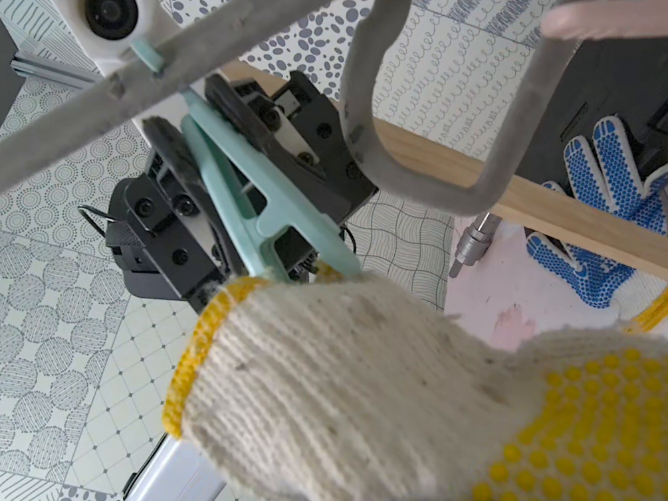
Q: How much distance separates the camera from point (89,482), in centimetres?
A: Roughly 73 centimetres.
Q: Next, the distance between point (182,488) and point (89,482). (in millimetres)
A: Around 554 millimetres, point to point.
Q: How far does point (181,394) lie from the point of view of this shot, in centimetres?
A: I'd estimate 9 centimetres.
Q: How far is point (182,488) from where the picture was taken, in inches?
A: Close to 12 inches.
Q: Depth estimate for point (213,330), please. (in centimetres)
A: Roughly 9 centimetres.
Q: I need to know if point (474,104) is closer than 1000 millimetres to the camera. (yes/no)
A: Yes.
